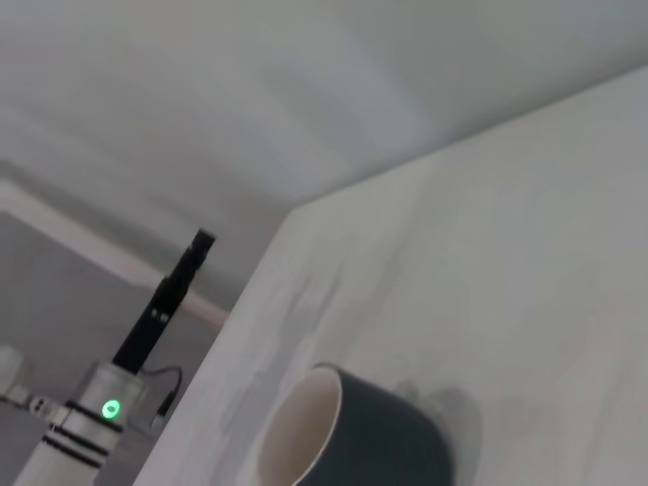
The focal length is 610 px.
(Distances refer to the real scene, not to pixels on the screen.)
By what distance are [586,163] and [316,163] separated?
1.382 ft

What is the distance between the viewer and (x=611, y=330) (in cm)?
32.6

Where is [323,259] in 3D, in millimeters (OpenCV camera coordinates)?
(-9, 18, 710)

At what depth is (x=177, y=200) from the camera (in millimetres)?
1045

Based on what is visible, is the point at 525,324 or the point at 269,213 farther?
the point at 269,213

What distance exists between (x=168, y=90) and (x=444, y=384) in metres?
0.545

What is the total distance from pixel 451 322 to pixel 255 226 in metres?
0.614

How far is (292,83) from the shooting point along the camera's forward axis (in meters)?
0.669

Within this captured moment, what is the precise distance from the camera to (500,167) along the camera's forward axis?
1.674 feet

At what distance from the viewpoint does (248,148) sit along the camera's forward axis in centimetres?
82.3

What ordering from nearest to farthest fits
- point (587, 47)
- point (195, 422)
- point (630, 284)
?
point (630, 284) → point (587, 47) → point (195, 422)

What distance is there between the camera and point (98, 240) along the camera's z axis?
1370 mm

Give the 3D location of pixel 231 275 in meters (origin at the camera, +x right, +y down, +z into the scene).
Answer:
(-0.201, 0.063, 1.236)

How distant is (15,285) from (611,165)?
1278 millimetres

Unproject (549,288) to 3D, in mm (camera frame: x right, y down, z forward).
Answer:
(135, 27, 382)

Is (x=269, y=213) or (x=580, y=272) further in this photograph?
(x=269, y=213)

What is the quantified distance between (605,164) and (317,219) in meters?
0.448

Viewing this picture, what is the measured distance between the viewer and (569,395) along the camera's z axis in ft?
1.062

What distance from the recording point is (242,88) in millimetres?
713

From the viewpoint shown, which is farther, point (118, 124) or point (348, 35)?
point (118, 124)

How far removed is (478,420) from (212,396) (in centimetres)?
46.3

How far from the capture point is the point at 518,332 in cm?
38.0

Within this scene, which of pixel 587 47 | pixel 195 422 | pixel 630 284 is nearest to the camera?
pixel 630 284
